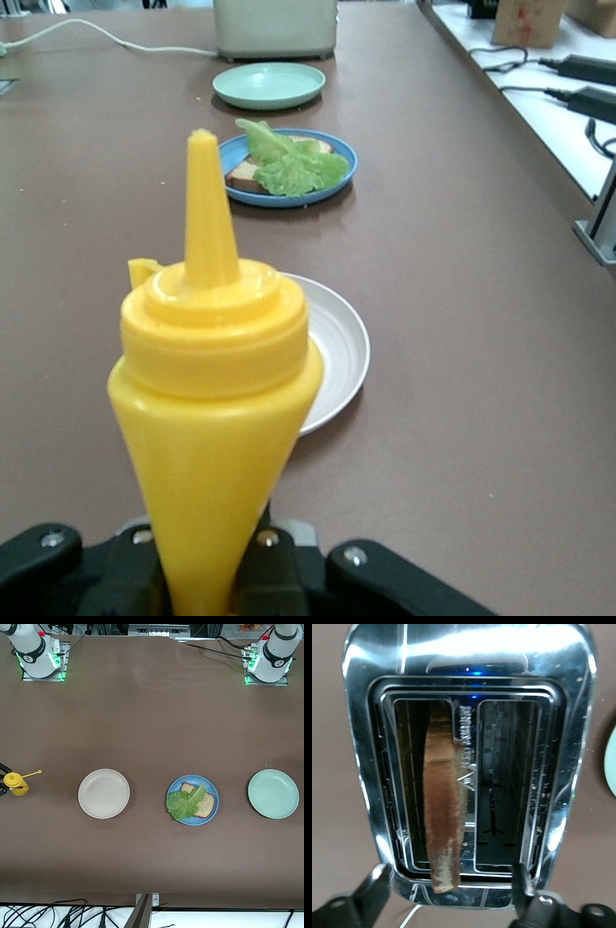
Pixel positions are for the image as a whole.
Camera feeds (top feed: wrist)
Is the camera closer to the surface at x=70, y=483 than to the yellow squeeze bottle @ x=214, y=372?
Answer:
No
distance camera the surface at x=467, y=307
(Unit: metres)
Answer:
~0.520 m
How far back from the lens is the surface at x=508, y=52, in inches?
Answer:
~45.0 in
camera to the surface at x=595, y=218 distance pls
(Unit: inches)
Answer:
~22.8 in
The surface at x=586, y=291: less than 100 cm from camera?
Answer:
Yes
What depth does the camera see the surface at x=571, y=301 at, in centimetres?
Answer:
~52.6 cm
